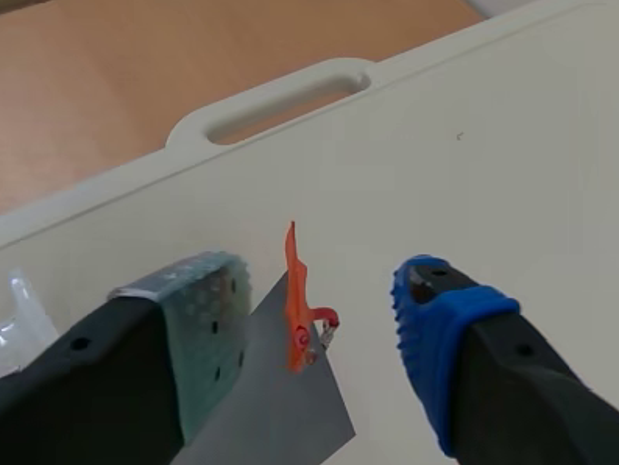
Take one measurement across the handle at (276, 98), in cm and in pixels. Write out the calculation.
Real size ≈ 12.5 cm
Endpoints: (169, 136), (373, 65)
Size in the image = √((373 - 169)² + (136 - 65)²) = 216 px
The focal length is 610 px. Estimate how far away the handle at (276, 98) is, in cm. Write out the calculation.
Depth = focal length · real size / size in the image = 610 · 12.5 / 216 = 35.3 cm
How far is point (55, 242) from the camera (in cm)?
27.8
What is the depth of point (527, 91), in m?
0.362
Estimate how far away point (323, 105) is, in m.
0.367
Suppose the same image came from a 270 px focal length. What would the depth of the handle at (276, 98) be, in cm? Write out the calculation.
Depth = focal length · real size / size in the image = 270 · 12.5 / 216 = 15.6 cm
